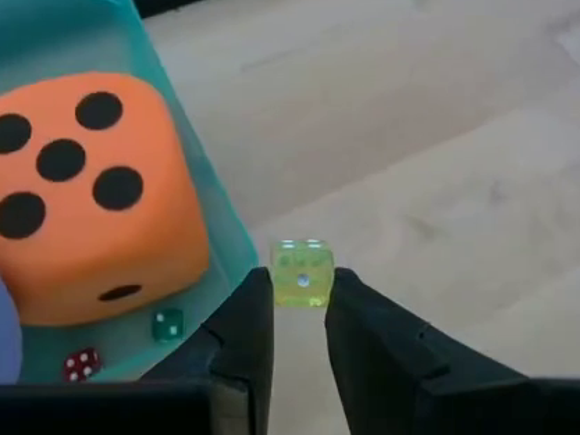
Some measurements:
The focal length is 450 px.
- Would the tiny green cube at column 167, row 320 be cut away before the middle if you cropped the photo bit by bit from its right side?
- no
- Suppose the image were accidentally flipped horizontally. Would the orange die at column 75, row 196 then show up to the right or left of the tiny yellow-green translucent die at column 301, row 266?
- right
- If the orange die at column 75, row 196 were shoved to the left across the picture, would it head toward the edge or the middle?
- the edge
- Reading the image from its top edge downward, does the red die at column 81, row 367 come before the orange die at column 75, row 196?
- no
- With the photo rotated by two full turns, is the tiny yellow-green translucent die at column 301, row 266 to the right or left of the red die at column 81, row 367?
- right
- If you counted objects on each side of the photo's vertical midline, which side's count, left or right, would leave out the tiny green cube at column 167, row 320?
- right
